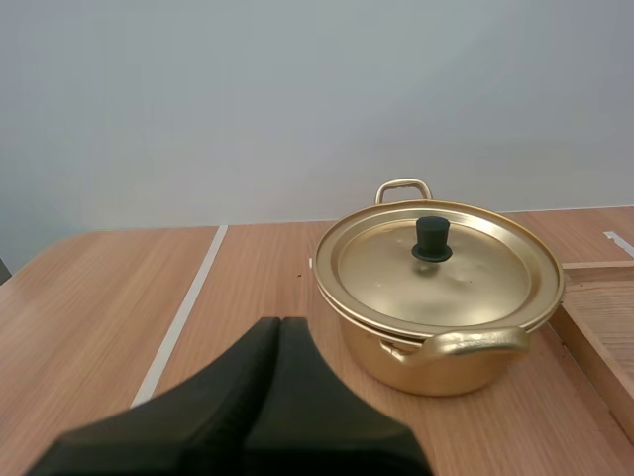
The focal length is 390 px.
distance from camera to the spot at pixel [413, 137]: 44 cm
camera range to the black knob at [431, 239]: 26 cm
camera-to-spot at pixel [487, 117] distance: 42 cm
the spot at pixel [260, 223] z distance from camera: 50 cm
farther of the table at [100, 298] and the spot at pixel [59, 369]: the table at [100, 298]
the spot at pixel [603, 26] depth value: 37 cm
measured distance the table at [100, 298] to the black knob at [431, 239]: 32 cm
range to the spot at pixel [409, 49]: 39 cm
